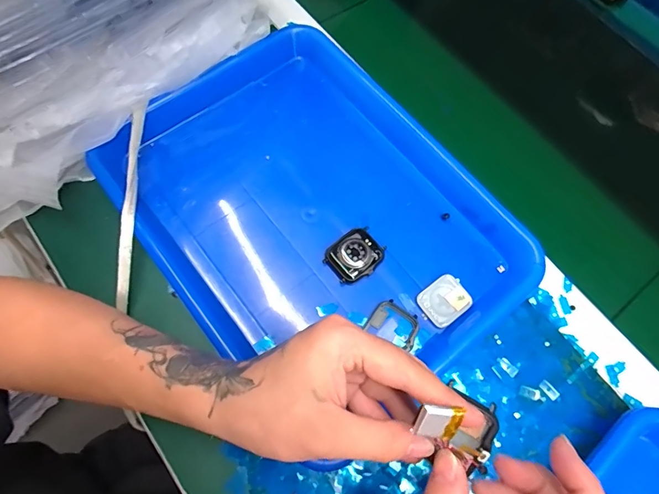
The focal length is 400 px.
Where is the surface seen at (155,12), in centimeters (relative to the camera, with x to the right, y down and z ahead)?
(-13.2, -17.7, 30.1)

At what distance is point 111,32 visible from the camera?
287 mm

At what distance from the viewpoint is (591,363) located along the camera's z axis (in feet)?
1.05

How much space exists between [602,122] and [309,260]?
87.4 cm

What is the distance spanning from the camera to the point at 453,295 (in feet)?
1.07

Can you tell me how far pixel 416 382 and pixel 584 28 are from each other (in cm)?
94.6

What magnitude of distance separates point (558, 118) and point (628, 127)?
138 mm

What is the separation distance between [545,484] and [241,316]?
225 millimetres

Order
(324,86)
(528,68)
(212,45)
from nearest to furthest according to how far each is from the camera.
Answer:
1. (212,45)
2. (324,86)
3. (528,68)

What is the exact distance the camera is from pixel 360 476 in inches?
11.16

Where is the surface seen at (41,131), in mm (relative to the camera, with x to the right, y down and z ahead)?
(-214, -86, 295)

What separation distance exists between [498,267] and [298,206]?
0.18 meters

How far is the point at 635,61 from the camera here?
31.46 inches

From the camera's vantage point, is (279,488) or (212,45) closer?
(279,488)

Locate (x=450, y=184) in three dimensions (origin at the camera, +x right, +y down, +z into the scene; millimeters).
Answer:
(106, -54, 346)

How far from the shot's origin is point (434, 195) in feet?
1.15

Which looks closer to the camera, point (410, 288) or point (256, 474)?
point (256, 474)

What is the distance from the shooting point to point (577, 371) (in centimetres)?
31.8

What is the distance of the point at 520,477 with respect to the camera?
21.0 cm

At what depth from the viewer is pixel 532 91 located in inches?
36.18

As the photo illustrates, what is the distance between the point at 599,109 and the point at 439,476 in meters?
0.95

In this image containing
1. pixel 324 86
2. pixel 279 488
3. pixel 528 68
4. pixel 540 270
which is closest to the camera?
pixel 279 488

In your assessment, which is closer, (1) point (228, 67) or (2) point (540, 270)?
(2) point (540, 270)
